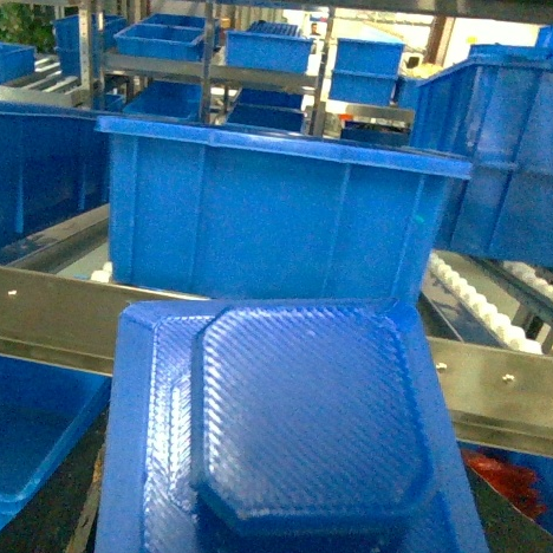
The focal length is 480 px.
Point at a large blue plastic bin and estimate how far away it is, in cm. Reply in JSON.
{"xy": [508, 115], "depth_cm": 77.6}
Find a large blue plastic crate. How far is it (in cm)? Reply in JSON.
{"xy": [209, 229], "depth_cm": 47.0}
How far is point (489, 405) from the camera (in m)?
0.443
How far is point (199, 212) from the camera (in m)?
0.463
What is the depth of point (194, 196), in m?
0.461
